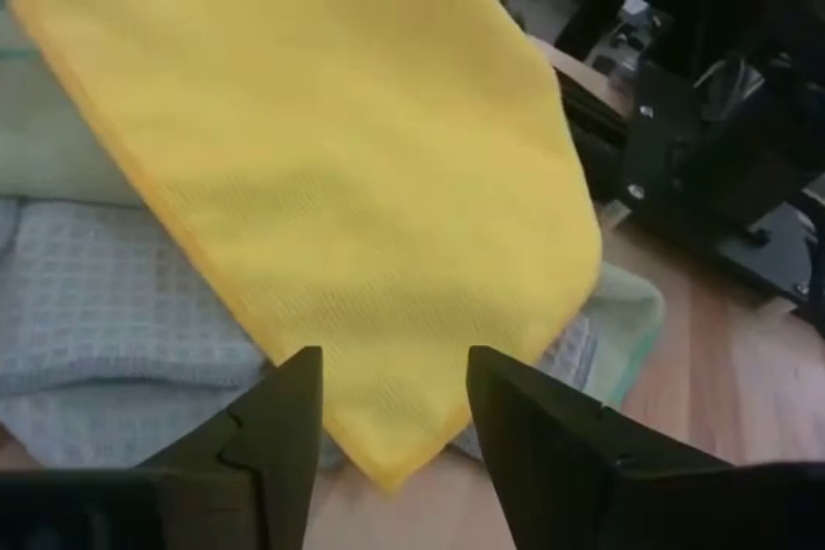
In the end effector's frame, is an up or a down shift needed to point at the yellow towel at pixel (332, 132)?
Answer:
up
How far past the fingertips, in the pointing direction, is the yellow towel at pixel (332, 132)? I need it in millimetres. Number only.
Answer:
83
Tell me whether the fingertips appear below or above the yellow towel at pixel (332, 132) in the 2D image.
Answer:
below
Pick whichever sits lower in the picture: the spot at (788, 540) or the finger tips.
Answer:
the spot at (788, 540)
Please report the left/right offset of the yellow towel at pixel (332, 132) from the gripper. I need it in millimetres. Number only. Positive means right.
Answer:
-16
